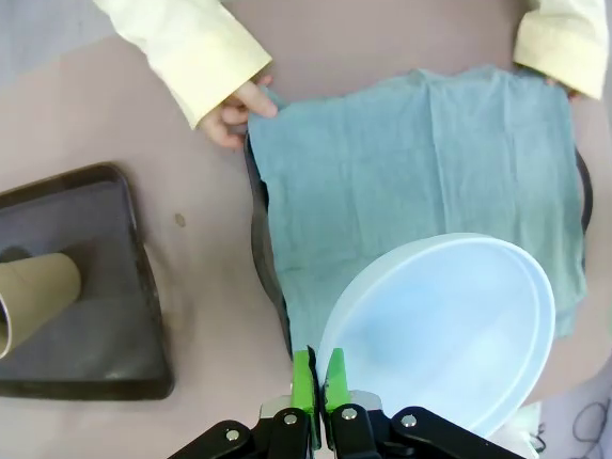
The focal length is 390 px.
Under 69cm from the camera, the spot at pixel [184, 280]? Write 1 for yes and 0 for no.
1
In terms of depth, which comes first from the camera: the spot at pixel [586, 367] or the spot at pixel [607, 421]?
the spot at pixel [586, 367]
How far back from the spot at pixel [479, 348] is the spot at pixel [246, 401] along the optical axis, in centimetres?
about 27.0cm
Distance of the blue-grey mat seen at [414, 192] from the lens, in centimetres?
about 41.4cm
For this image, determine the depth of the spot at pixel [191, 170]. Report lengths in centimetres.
about 41.2cm
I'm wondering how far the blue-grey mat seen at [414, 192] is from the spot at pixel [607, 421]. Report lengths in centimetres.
about 223.6cm
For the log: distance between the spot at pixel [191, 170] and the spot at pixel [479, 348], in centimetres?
about 34.1cm
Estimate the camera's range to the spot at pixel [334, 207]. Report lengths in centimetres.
about 41.3cm
